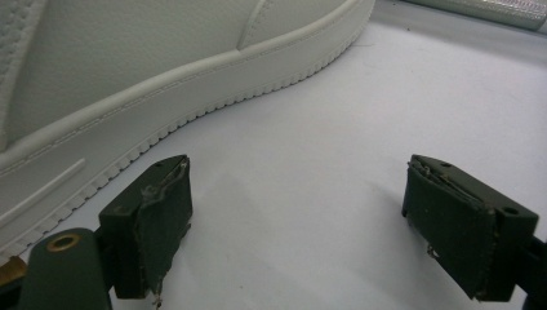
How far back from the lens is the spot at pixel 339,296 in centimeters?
8.6 centimeters

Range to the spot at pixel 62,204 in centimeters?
9.9 centimeters

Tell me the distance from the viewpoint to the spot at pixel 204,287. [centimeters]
8.8 centimeters

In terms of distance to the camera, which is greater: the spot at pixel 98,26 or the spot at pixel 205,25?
the spot at pixel 205,25

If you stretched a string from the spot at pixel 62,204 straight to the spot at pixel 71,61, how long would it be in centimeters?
5.3 centimeters

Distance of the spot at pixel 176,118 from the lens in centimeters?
12.2 centimeters

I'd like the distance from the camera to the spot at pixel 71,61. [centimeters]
7.7 centimeters

